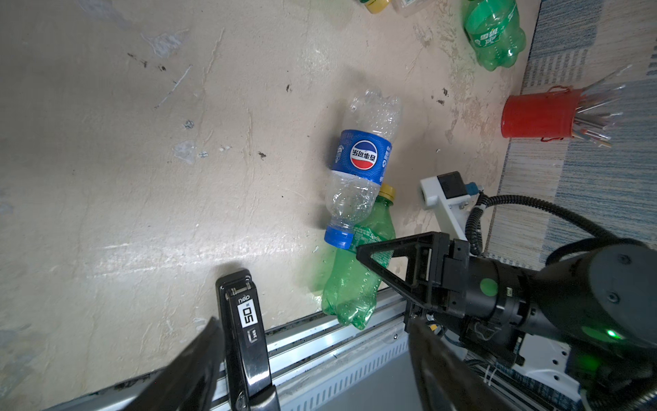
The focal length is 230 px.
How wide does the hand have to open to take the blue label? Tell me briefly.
Around 2.0 in across.
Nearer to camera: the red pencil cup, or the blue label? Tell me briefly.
Looks like the blue label.
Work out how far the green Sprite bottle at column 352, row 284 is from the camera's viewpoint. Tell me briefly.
Close to 9.9 in.
